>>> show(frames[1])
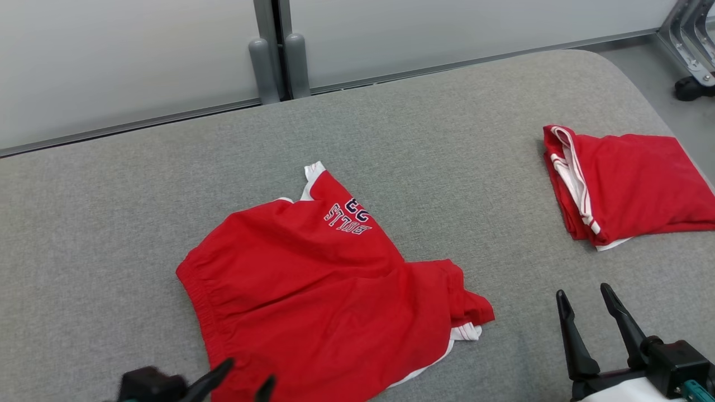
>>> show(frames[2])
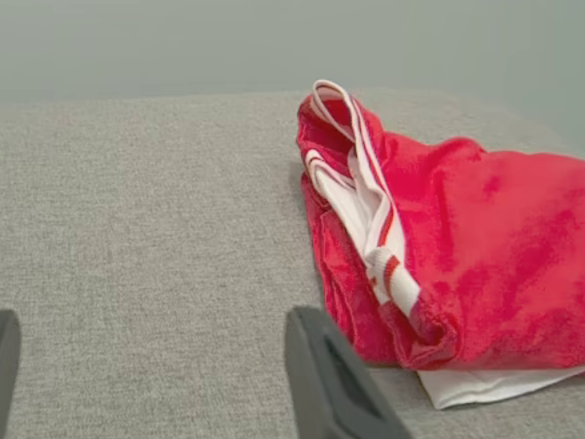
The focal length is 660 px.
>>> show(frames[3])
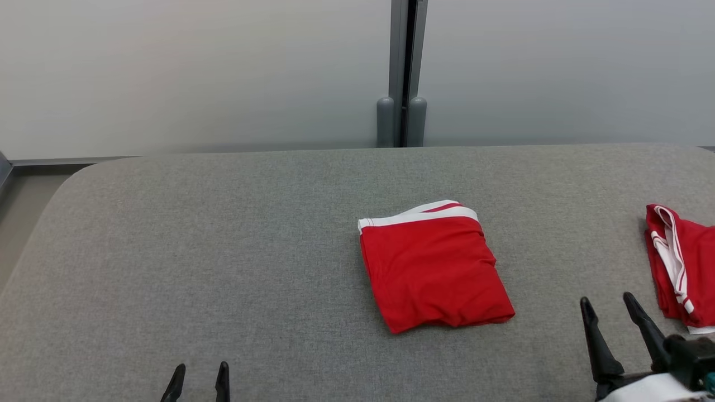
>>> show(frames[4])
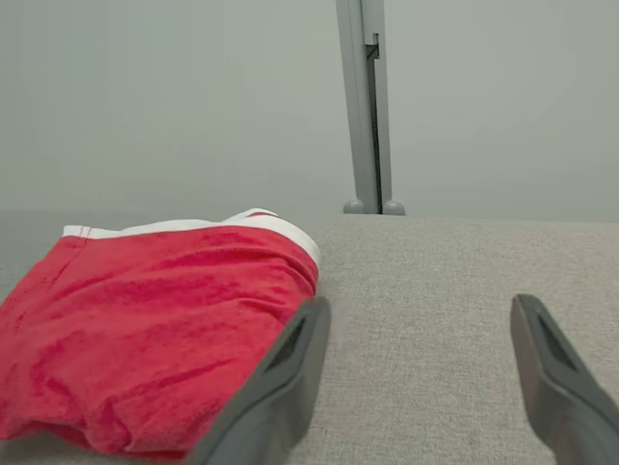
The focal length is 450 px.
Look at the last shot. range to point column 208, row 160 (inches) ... 33.5
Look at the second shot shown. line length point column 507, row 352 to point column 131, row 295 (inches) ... 5.1
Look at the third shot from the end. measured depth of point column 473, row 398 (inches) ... 9.3
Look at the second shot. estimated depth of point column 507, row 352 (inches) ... 9.1
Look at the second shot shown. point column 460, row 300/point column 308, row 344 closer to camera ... point column 308, row 344
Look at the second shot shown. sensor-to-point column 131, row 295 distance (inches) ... 9.9
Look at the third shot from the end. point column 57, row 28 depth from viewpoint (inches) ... 24.7
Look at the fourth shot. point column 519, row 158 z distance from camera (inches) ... 26.6
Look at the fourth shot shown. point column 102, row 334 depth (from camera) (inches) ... 9.2
